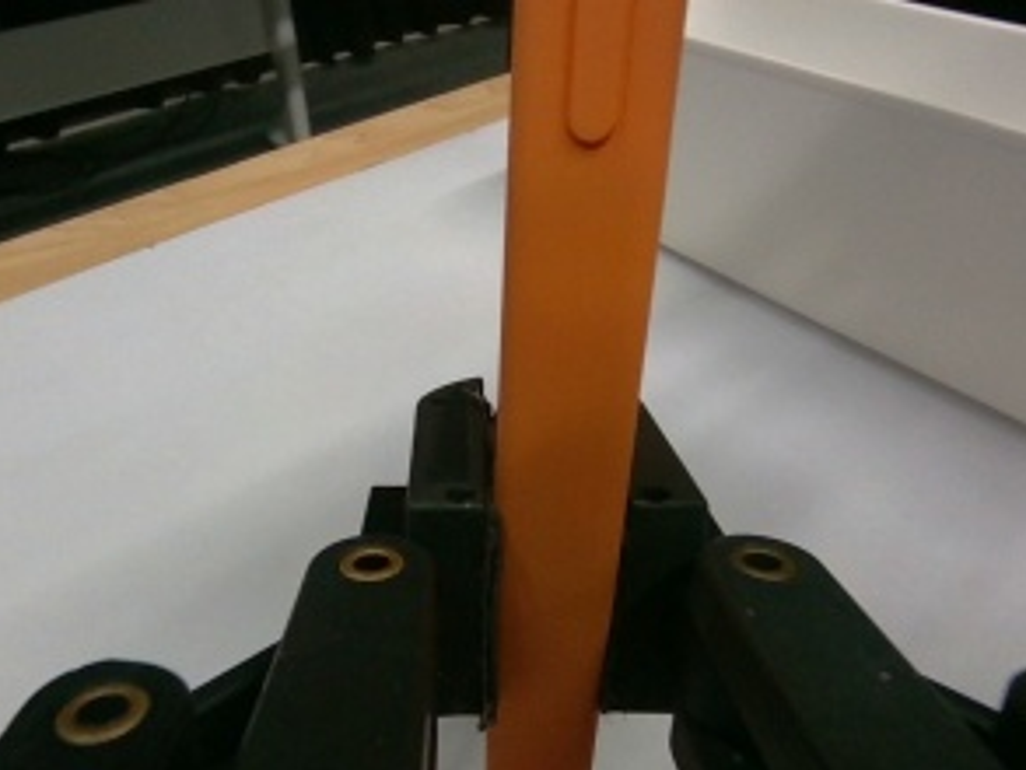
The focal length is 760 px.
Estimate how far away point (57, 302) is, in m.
0.34
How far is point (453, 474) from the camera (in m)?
0.09
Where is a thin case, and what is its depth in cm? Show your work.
Position in the image: (576, 351)
Edges: (499, 415), (639, 421)
Apparent size = sqrt((639 - 499)**2 + (421 - 415)**2) = 140 px
Actual size ~ 1.3 cm
Depth = focal length * actual size / apparent size = 760 * 1.3 / 140 = 7.1 cm
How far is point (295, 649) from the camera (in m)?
0.06
